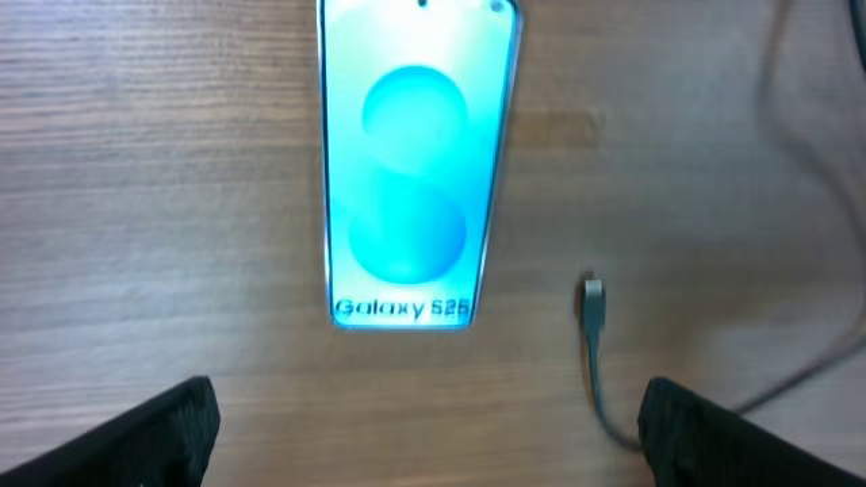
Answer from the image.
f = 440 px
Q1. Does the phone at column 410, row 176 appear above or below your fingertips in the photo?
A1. above

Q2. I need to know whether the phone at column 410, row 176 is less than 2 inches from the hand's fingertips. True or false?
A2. false

